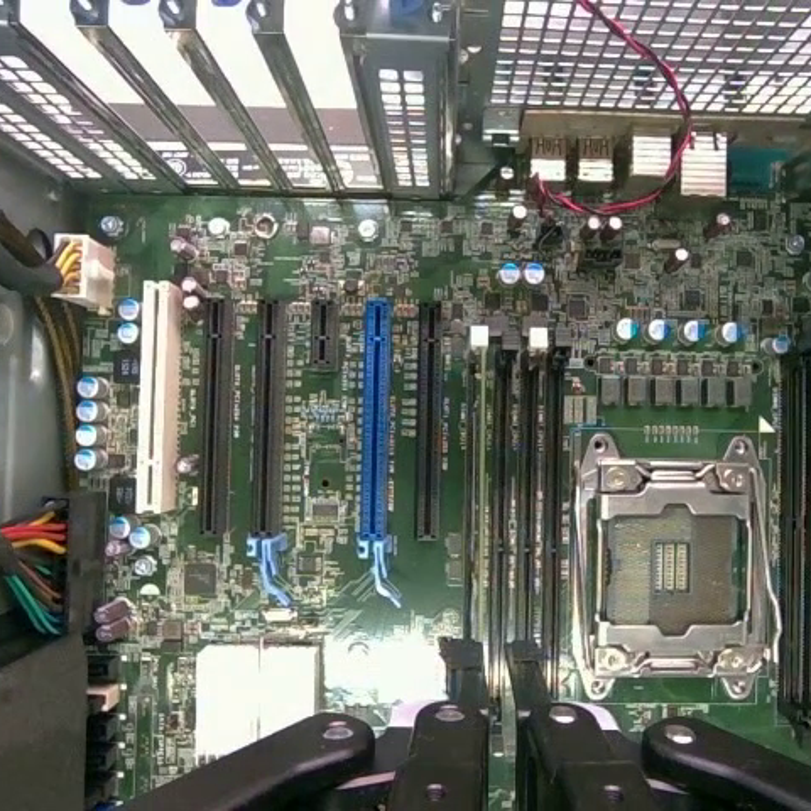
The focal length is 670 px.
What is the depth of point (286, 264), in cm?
26.2
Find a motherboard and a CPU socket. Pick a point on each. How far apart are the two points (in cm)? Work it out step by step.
Motherboard: pixel (399, 426), depth ~ 26.0 cm
CPU socket: pixel (673, 598), depth ~ 25.8 cm
Gap in the image plane ~ 12.6 cm
Depth gap = 26.0 - 25.8 = 0.2 cm
Straight-line distance = sqrt(gap in the image plane**2 + depth gap**2) = sqrt(12.6**2 + 0.2**2) = 12.6 cm
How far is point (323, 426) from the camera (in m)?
0.26
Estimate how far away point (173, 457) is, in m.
0.25
